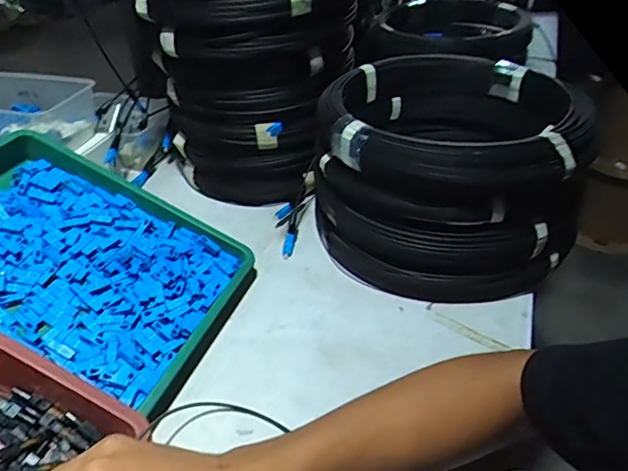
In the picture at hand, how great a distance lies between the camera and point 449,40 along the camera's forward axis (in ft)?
2.652

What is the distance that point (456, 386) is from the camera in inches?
13.46

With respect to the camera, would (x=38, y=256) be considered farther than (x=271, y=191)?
No

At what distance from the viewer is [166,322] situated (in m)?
0.491

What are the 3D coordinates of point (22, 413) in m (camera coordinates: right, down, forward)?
(-0.236, 0.144, 0.402)

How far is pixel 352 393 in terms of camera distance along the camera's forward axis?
457 millimetres

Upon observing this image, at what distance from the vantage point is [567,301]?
146.2 centimetres

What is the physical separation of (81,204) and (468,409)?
0.460m

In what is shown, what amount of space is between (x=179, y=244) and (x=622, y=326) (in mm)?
1387

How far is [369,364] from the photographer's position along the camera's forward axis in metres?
0.476

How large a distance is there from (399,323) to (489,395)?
0.588 ft

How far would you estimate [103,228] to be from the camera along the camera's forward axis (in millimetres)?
553

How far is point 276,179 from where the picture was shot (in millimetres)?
676

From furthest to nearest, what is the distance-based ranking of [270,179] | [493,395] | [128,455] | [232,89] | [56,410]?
[270,179]
[232,89]
[56,410]
[493,395]
[128,455]

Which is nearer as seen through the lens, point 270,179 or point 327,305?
point 327,305

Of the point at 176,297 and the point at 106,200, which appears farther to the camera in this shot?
the point at 106,200

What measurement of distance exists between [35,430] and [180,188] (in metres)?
0.419

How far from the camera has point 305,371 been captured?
47.6cm

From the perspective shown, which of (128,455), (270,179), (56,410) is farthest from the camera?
(270,179)

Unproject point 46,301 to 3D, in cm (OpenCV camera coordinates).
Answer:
(-25.9, 6.4, 48.2)

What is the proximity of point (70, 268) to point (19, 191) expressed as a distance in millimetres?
118

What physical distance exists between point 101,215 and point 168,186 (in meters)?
0.214

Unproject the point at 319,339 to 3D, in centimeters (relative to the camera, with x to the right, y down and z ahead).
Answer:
(0.6, 10.5, 50.4)
